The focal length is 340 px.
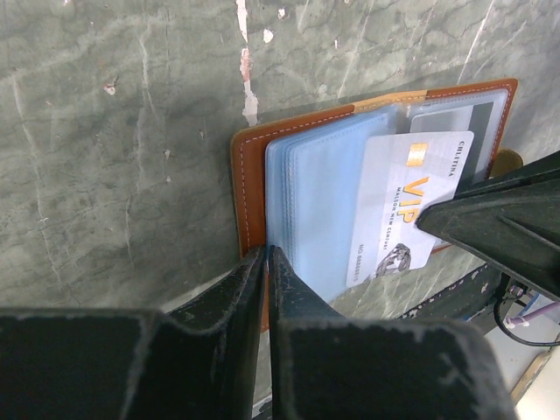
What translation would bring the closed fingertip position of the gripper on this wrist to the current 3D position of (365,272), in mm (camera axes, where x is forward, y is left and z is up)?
(37, -46, -14)

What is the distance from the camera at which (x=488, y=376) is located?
3.2 centimetres

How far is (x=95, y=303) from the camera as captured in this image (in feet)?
0.403

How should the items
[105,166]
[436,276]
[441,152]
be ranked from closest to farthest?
[105,166] → [441,152] → [436,276]

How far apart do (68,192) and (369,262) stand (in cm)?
14.3

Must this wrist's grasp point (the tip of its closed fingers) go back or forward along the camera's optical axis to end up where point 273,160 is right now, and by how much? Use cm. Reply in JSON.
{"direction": "back", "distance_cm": 2.5}

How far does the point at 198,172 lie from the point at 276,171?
2.8 centimetres

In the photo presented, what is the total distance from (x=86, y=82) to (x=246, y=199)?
2.51 inches

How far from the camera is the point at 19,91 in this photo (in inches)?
3.43

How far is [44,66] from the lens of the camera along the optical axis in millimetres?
88

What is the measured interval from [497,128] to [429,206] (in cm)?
5.5

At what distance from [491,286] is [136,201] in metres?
0.352

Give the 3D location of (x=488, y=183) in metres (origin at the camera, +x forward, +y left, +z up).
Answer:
(0.170, -0.105, 0.015)

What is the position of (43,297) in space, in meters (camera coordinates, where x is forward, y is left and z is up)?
(0.112, 0.078, -0.028)

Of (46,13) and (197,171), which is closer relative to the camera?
(46,13)

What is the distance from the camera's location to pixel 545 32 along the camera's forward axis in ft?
0.675

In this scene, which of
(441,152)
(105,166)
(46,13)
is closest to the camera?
(46,13)

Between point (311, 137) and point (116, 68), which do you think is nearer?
point (116, 68)

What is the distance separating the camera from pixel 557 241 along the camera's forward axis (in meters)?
0.159

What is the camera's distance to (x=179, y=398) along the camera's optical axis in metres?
0.038

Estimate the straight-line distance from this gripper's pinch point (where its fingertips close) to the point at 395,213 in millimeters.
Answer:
65

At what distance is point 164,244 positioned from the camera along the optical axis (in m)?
0.128

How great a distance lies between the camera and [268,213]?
13.7cm

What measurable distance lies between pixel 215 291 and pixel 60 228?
5.5 centimetres

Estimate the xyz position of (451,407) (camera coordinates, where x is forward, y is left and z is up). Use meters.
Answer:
(0.029, -0.015, -0.017)

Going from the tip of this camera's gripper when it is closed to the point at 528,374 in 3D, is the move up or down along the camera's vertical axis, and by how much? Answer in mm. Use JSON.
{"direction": "down", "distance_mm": 300}

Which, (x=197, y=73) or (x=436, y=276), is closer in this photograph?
(x=197, y=73)
